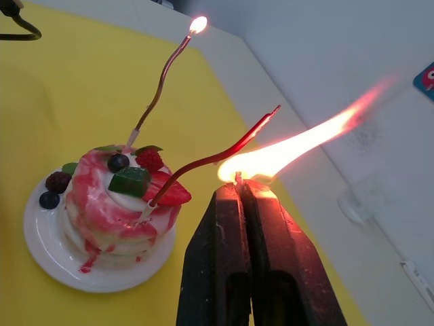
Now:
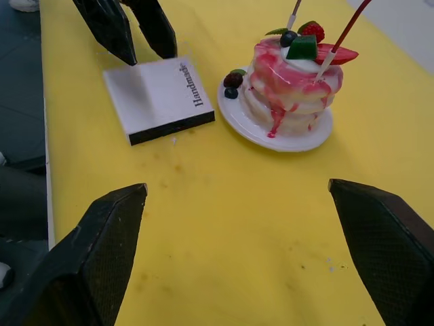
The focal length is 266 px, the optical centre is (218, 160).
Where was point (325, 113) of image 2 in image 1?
[167, 233]
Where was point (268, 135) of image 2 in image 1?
[82, 269]
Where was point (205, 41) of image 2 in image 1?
[50, 113]
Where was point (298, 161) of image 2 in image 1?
[120, 298]
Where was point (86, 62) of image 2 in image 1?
out of view
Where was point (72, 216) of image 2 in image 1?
out of view
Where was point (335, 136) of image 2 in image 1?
[176, 257]
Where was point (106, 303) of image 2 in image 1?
on the gripper
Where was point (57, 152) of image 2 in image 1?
out of view
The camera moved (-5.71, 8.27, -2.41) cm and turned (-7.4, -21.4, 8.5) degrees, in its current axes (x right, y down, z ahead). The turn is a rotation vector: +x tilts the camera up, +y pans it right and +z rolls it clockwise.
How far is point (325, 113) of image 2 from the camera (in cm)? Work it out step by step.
Match in image 1: (167, 233)
Lens distortion: small
With the camera's turn undone = (167, 233) rotated by (7.4, 21.4, -8.5) degrees = (276, 196)
Shift in y = 196 - 113 = 83 px
Pixels from centre = 196 - 160 = 36 px
Depth = (focal length · move down - pixels from centre · move ahead) / shift = (266 · 8.27 - 36 · (-2.41)) / 83 = (2199.82 - (-86.76)) / 83 = 2286.58 / 83 = 27.5 cm
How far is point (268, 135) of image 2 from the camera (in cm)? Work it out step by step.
Match in image 1: (82, 269)
Lens distortion: small
With the camera's turn undone = (82, 269) rotated by (7.4, 21.4, -8.5) degrees = (207, 232)
Shift in y = 232 - 135 = 97 px
Pixels from centre = 232 - 160 = 72 px
Depth = (focal length · move down - pixels from centre · move ahead) / shift = (266 · 8.27 - 72 · (-2.41)) / 97 = (2199.82 - (-173.52)) / 97 = 2373.34 / 97 = 24.5 cm
